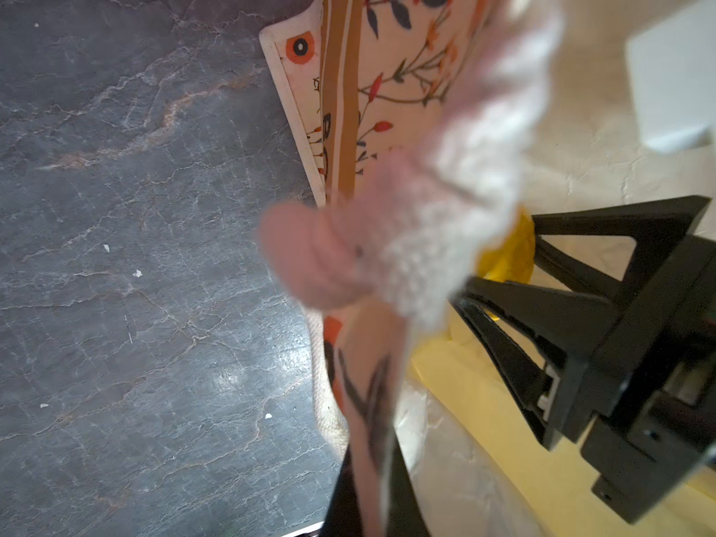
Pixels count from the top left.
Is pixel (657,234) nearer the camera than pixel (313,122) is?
Yes.
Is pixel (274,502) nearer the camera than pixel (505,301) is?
No.
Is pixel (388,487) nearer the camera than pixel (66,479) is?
Yes.
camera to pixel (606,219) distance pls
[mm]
132 millimetres.
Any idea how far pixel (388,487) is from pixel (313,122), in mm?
272 millimetres.
